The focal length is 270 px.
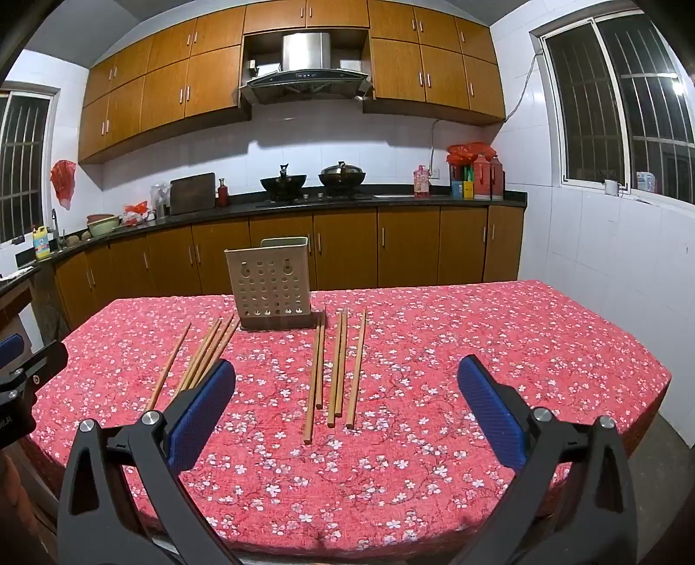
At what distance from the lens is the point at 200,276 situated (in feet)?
4.974

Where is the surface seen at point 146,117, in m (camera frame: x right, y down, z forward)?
(-1.473, -1.203, 1.260)

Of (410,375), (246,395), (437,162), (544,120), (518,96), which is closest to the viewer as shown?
(246,395)

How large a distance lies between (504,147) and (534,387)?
2195mm

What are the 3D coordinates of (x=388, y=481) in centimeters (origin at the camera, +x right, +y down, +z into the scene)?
(3.6, 17.2, 18.3)

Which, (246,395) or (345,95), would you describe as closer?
(246,395)

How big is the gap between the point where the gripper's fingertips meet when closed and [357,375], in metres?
0.208

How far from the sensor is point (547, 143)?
1.255m

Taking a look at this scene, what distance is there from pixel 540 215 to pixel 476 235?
534mm

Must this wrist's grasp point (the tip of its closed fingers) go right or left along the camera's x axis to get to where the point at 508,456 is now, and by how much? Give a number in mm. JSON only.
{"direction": "right", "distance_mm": 49}

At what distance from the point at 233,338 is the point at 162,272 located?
1483mm

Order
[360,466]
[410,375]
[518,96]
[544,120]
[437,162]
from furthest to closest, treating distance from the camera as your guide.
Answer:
[437,162] → [518,96] → [544,120] → [410,375] → [360,466]

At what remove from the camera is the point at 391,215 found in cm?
155.6

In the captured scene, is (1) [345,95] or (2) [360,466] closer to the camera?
(2) [360,466]

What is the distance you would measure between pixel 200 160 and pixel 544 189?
8.527 ft

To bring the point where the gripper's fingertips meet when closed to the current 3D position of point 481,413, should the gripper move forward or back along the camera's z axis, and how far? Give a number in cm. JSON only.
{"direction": "back", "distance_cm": 4.5}

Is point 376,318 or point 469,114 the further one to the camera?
point 469,114

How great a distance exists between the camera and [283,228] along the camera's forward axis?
149.9cm

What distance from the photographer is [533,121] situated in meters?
1.319

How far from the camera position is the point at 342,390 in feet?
0.985

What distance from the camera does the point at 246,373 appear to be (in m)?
0.327

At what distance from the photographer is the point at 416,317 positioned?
0.472 m

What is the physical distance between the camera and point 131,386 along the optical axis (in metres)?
0.267

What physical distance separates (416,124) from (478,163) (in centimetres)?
60.9

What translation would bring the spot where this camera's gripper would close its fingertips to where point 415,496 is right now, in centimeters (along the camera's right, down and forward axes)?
(5.5, 14.2, 3.6)

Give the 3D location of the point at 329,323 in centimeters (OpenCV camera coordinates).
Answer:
(-3.0, 7.1, 46.0)

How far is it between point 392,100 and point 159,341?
6.227 ft
